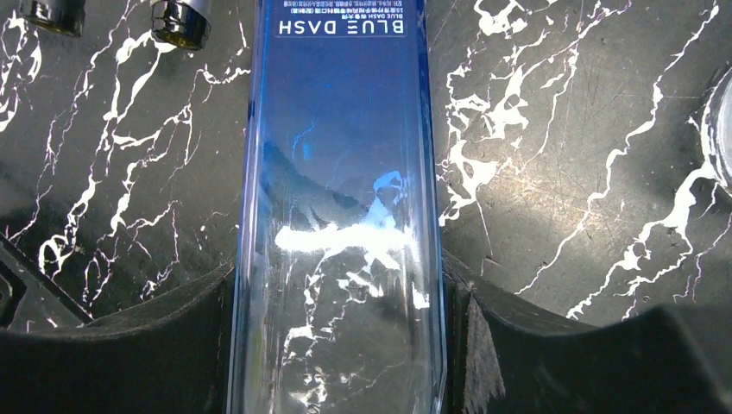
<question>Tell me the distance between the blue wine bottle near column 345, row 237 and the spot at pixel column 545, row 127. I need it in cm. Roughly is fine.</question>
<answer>15 centimetres</answer>
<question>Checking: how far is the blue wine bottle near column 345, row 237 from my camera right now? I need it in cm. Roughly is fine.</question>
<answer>11 centimetres</answer>
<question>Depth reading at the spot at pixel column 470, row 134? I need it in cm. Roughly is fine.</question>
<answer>21 centimetres</answer>
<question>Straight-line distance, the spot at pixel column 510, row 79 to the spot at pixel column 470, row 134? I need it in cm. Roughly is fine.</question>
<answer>4 centimetres</answer>
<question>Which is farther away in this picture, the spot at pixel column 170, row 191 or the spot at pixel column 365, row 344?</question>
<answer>the spot at pixel column 170, row 191</answer>
